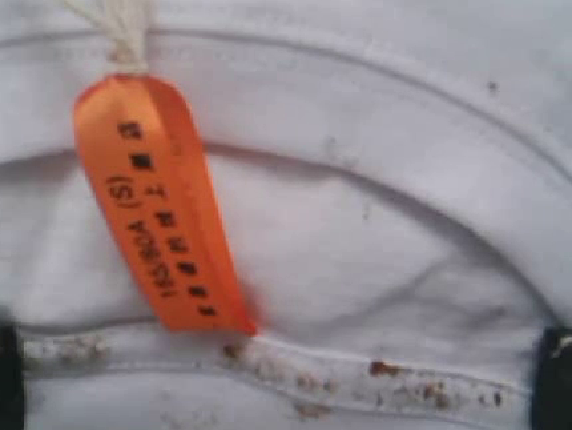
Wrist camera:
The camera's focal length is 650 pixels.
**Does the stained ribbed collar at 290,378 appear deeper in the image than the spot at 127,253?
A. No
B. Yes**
B

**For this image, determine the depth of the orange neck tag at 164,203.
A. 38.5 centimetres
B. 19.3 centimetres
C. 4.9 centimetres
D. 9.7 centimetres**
D

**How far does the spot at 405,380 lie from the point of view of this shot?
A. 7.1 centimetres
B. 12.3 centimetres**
B

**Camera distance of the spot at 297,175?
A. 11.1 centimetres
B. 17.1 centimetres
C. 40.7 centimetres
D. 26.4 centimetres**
A

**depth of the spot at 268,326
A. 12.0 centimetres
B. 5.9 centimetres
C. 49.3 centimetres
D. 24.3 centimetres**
A

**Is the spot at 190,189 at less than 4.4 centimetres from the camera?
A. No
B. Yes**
A

